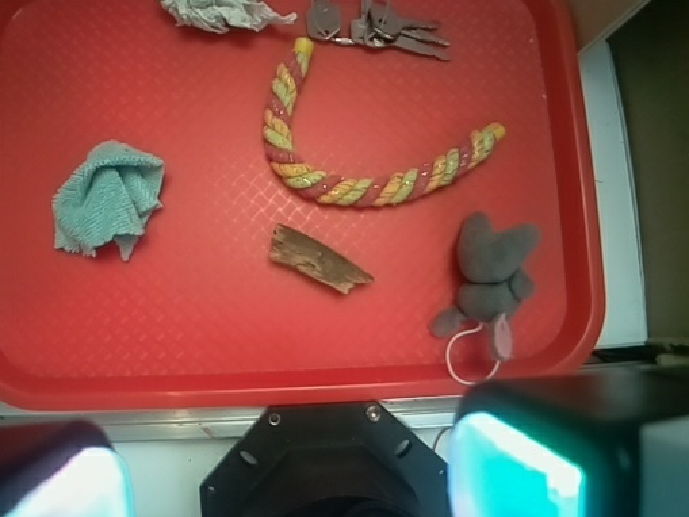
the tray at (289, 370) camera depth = 26.6 centimetres
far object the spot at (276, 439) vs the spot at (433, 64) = The spot at (433, 64)
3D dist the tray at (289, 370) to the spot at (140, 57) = 22.1 centimetres
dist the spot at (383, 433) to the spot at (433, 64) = 23.7 centimetres
